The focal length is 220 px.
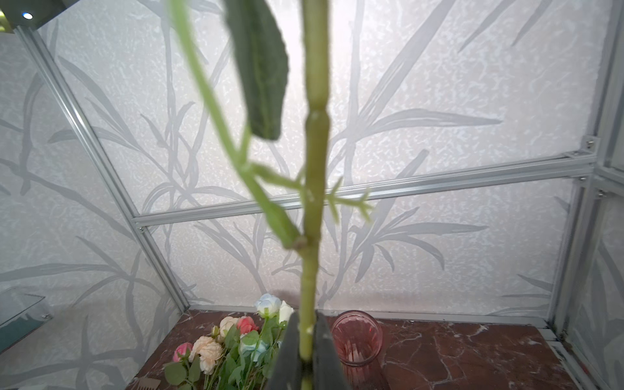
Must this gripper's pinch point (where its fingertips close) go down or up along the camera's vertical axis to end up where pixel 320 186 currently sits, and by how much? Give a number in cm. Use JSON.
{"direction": "up", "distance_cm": 5.3}

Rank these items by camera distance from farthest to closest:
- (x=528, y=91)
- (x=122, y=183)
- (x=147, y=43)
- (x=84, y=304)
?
1. (x=122, y=183)
2. (x=84, y=304)
3. (x=147, y=43)
4. (x=528, y=91)

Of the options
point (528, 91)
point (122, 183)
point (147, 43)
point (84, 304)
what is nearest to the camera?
point (528, 91)

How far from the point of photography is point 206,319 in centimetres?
82.2

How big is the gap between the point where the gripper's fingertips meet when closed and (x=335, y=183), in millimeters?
484

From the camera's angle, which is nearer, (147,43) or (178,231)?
(147,43)

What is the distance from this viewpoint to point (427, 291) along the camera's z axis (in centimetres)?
62.3

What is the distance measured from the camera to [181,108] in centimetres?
58.8

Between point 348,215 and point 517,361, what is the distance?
18.46 inches

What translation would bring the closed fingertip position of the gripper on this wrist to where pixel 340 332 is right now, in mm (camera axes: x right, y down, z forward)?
(73, 197, 334)

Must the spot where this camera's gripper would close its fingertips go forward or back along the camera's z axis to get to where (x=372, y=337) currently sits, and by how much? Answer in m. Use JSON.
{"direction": "forward", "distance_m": 0.314}

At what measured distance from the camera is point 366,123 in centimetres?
49.3

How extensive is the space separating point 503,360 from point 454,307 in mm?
140

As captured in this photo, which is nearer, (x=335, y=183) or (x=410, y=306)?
(x=335, y=183)

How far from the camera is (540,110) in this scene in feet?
1.332

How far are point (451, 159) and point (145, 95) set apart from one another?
782 millimetres

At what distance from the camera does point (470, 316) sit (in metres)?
0.592

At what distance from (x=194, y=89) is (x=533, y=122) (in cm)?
73.7

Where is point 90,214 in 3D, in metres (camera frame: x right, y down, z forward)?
(-0.662, 0.051, 0.682)

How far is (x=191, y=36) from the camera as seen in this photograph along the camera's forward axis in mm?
491

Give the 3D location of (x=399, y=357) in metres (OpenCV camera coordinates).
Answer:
(0.241, 0.376, 0.549)

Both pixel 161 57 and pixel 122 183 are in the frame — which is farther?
pixel 122 183

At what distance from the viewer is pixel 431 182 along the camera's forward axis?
1.549 feet

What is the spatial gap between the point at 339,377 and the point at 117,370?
1002 millimetres

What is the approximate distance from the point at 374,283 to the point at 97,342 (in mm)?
855

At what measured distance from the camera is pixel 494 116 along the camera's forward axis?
16.85 inches

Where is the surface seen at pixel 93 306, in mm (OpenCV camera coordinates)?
(-637, 313, 665)
